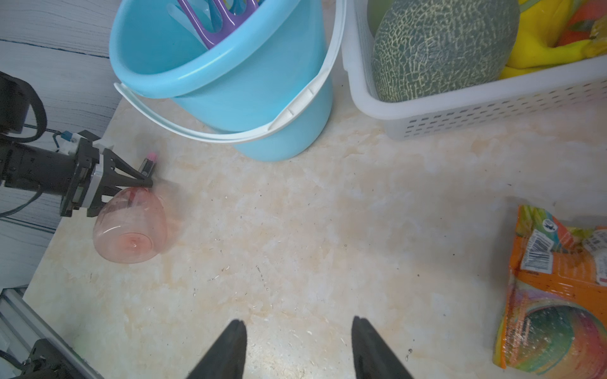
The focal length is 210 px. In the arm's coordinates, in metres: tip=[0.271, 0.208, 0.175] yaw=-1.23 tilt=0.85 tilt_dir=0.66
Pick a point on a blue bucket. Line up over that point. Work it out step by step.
Blue bucket: pixel (237, 84)
Going straight down, the gripper lands at: (348, 296)
Offset right in the picture ≈ -0.055 m
Offset up in the picture ≈ 0.151 m
Picture right, in the arm's axes = (cos(yaw), sin(yaw)) = (cos(-1.23), sin(-1.23)) = (0.334, -0.942)
Picture up, in the arm's axes = (-sin(yaw), cos(yaw)) = (0.942, 0.334)
Move = offset right × picture right + offset up × picture up = -0.055 × (0.334, -0.942) + 0.151 × (0.942, 0.334) = (0.124, 0.102) m
New position = tip + move = (0.271, 0.208) + (0.124, 0.102) = (0.395, 0.310) m
Length of the move = √(0.124² + 0.102²) = 0.161 m
Lined up already (within 0.02 m)? 0.161 ≥ 0.02, so no
